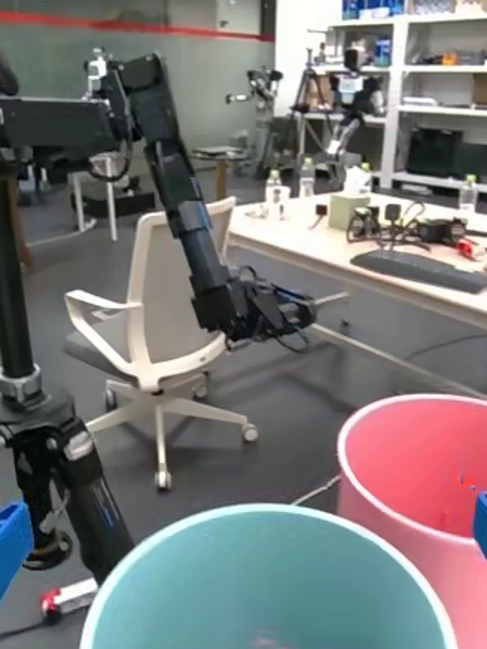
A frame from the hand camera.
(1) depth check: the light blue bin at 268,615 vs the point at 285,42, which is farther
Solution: the point at 285,42
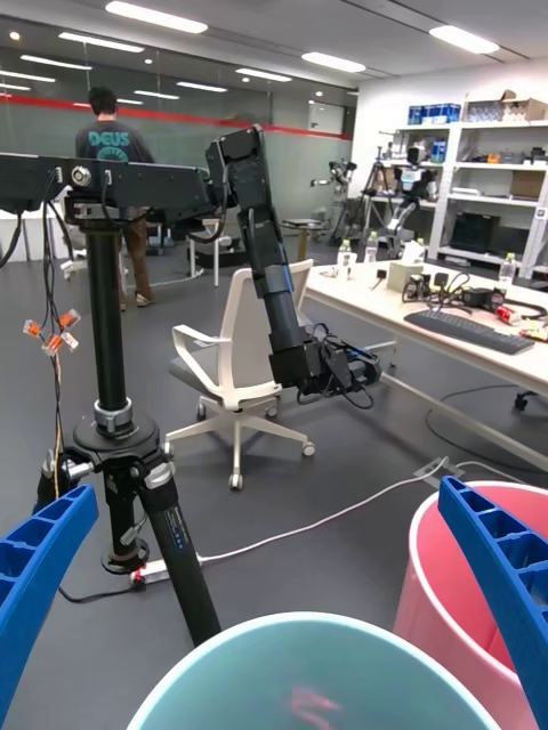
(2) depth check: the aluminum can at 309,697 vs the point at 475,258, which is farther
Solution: the point at 475,258
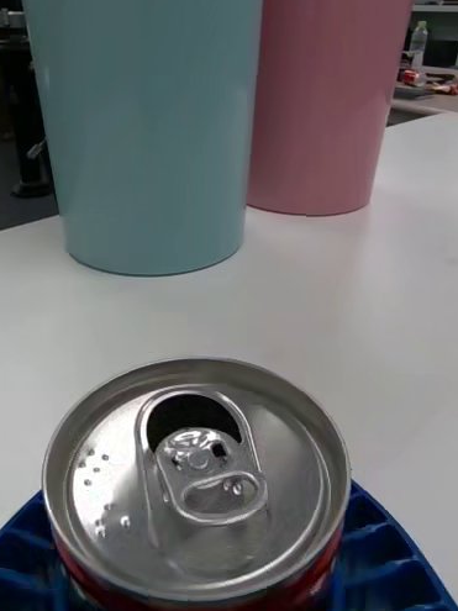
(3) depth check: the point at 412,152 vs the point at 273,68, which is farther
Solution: the point at 412,152
